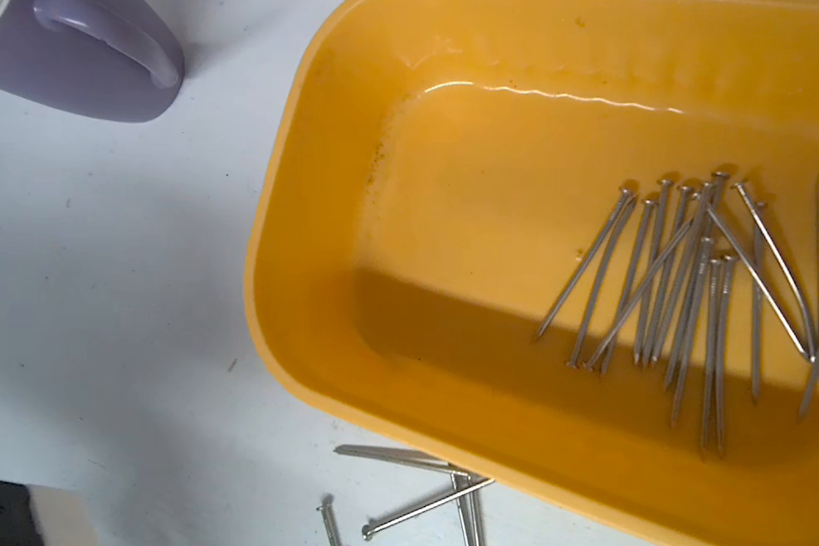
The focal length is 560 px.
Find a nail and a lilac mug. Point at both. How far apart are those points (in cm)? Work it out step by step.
Nail: at (627, 193), depth ≈ 24.2 cm
Lilac mug: at (24, 13), depth ≈ 24.4 cm
Offset in the image plane ≈ 27.4 cm
Depth offset = 24.4 - 24.2 = 0.2 cm
Total distance = √(offset in the image plane² + depth offset²) = √(27.4² + 0.2²) = 27.4 cm
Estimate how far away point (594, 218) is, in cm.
24.7
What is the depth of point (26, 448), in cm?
33.7
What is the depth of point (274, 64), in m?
0.318
